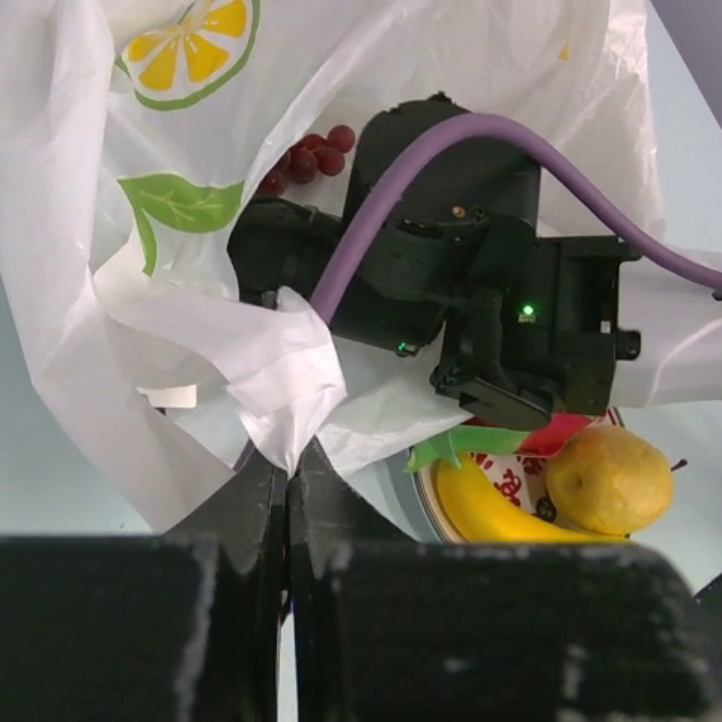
[request] Does the banana lie closer than 36 centimetres to the tips of the claw?
(A) No
(B) Yes
[reply] B
